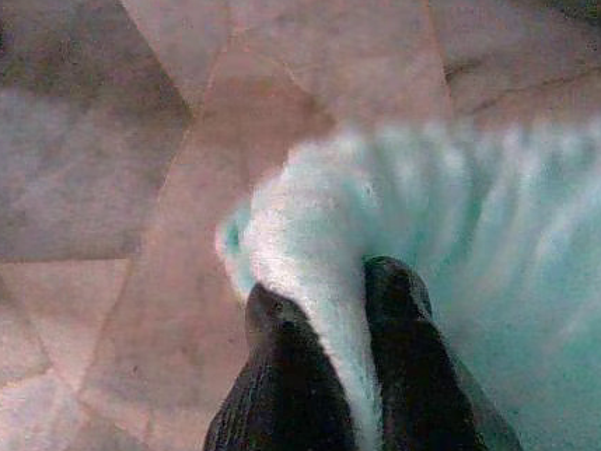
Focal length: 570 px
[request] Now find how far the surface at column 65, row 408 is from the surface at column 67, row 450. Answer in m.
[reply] The Euclidean distance from the surface at column 67, row 450 to the surface at column 65, row 408 measures 0.049 m.
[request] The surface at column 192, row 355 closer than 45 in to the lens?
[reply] yep
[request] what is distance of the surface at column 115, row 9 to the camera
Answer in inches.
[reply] Looking through the camera, the surface at column 115, row 9 is about 28.7 in away.
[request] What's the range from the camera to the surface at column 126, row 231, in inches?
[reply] In this image, the depth of the surface at column 126, row 231 is roughly 27.0 in.
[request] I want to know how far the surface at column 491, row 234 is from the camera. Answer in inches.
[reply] Looking through the camera, the surface at column 491, row 234 is about 4.6 in away.
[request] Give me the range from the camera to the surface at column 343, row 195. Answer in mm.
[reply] The surface at column 343, row 195 sits 107 mm from the camera.
